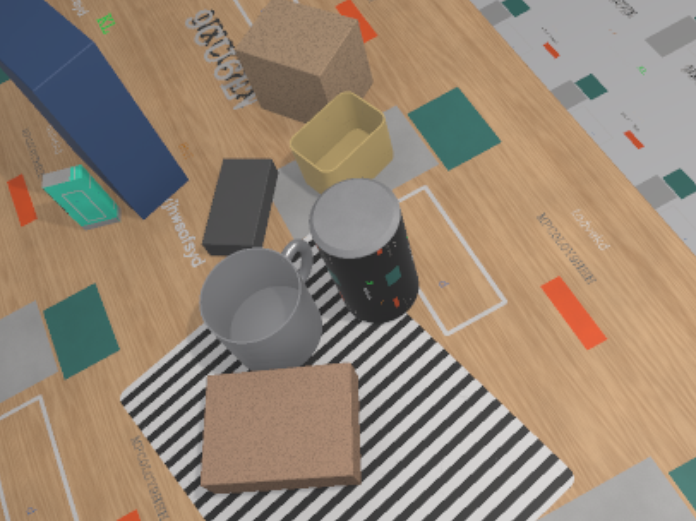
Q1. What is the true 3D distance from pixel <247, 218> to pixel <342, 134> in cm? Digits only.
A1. 12.5

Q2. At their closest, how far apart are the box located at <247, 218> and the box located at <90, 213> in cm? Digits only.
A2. 10.2

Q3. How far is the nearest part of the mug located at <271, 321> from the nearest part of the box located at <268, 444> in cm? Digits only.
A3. 0.7

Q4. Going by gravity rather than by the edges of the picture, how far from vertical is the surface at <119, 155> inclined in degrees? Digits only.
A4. 0

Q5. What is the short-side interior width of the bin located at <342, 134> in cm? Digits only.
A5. 5.3

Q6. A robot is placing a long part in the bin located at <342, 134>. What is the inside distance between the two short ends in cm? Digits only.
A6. 7.3

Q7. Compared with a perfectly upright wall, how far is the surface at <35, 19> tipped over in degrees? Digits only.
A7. 90

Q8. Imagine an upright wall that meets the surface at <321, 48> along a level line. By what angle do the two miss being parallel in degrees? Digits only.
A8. 90

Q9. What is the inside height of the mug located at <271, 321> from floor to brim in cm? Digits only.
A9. 6.5

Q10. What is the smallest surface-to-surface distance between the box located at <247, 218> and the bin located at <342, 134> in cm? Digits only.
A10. 2.6

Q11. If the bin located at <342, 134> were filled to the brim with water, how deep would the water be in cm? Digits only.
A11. 5.1

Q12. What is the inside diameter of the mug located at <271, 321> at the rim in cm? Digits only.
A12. 7.9

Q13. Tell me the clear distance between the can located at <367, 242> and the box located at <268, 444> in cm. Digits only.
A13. 4.6

